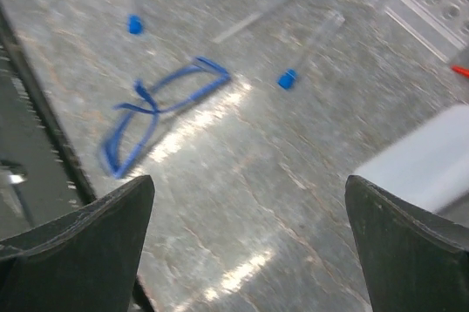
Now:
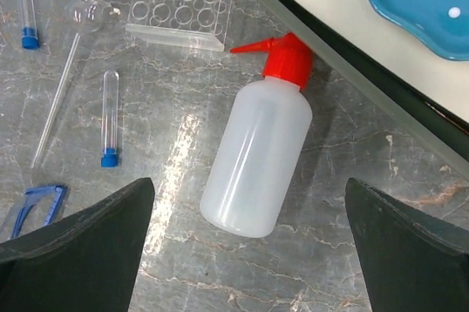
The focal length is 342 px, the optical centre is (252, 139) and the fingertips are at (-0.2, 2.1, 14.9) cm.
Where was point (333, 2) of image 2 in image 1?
out of view
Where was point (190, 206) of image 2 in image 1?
[327, 165]
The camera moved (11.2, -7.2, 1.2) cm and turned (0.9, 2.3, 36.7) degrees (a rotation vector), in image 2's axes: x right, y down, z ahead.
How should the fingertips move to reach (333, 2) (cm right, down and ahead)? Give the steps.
Same point in image 1: out of view, so can't triangulate
Depth ~ 24.4 cm
Right of the camera = (x - centre x) * depth / focal length = (333 - 252) * 24.4 / 342 = 5.8 cm
Down from the camera = (y - centre y) * depth / focal length = (2 - 139) * 24.4 / 342 = -9.8 cm
Offset = (right, down, depth) - fingertips = (5.8, -9.8, 24.4) - (-0.2, 2.1, 14.9) = (6.0, -11.9, 9.5) cm
Between the fingers? no
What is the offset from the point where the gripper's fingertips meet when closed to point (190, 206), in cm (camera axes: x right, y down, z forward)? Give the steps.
Same point in image 1: (327, 165)
Lens distortion: small
With the camera's turn undone = (327, 165) rotated by (-0.9, -2.3, -36.7) degrees = (316, 124)
Parallax in x = 316 - 190 = 126 px
Pixels from centre = 316 - 252 = 64 px
Depth = (focal length * move right - pixels from centre * move ahead) / parallax = (342 * 11.2 - 64 * 1.2) / 126 = (3830.4 - 76.8) / 126 = 3753.6 / 126 = 29.8 cm
Right of the camera = (x - centre x) * depth / focal length = (190 - 252) * 29.8 / 342 = -5.4 cm
Down from the camera = (y - centre y) * depth / focal length = (206 - 139) * 29.8 / 342 = 5.8 cm
Offset = (right, down, depth) - fingertips = (-5.4, 5.8, 29.8) - (-0.2, 2.1, 14.9) = (-5.2, 3.7, 14.9) cm
Between the fingers? no
